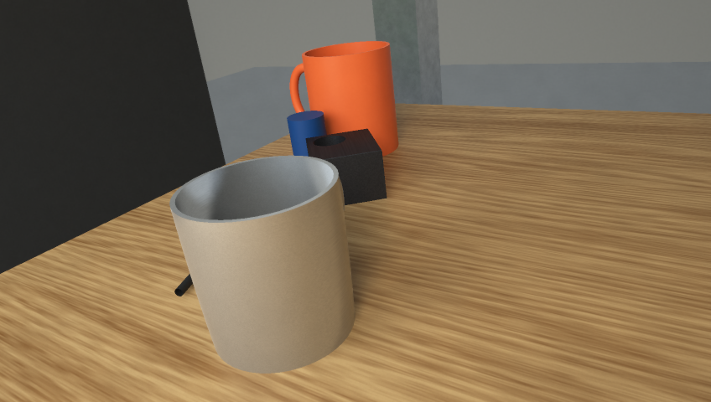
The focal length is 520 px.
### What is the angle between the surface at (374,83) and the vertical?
about 0 degrees

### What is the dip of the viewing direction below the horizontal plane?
about 24 degrees

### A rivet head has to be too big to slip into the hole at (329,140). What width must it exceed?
about 3.0 cm

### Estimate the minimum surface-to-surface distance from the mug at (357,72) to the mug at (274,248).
about 18.8 cm

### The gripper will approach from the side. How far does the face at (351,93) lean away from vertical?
about 0 degrees

